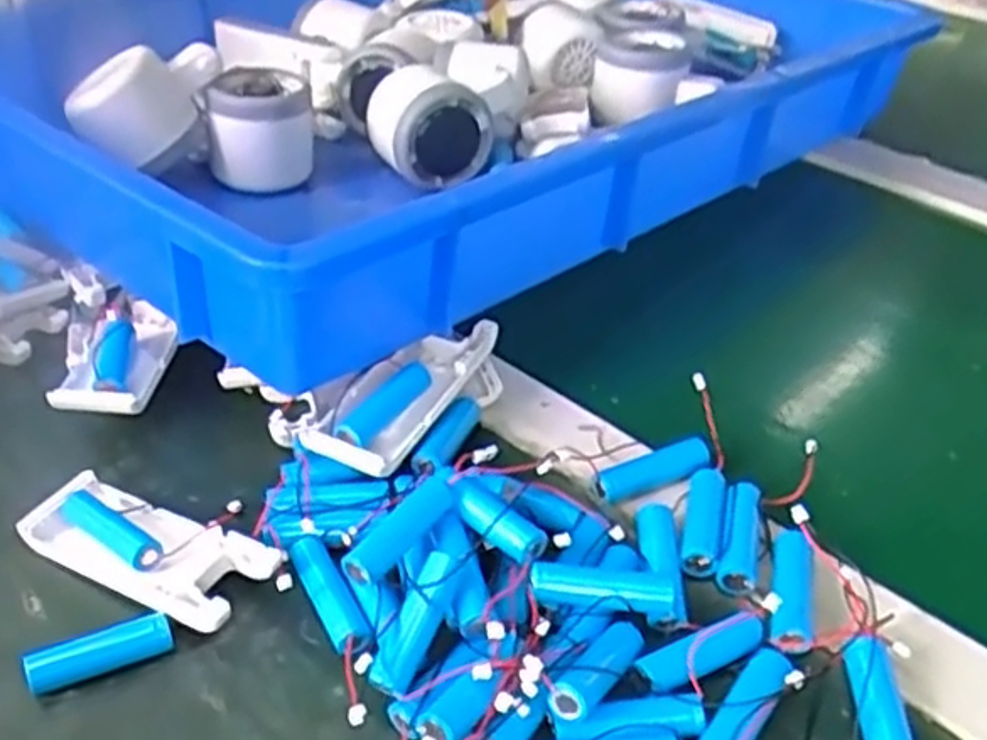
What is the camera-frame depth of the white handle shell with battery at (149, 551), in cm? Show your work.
Edge pixels: (17, 522), (230, 618)
Physical size parallel to the image plane ≈ 9.0 cm
Size in the image = √((230 - 17)² + (618 - 522)²) = 234 px
Focal length ≈ 1010 px
Distance from the camera = focal length · physical size / size in the image = 1010 · 9.0 / 234 = 38.8 cm
